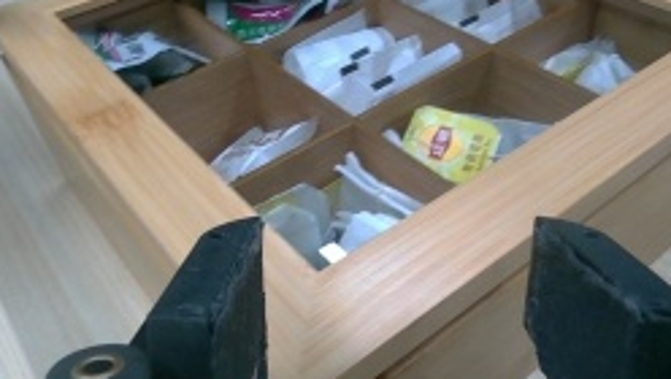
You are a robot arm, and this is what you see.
How far does point 445,58 lie from the point of view of this shot?

Approx. 23 centimeters

Camera distance of point 96,17?

Approx. 26 centimeters

Ranking point 123,117 and point 17,9 by distance from the camera, which comes out farther?

Point 17,9

How big is the depth gap between point 68,39 and point 288,282?

Approx. 9 centimeters

Say the depth of point 542,304.

Approx. 9 centimeters

How much is the distance from point 17,9 to point 68,39?

Approx. 4 centimeters

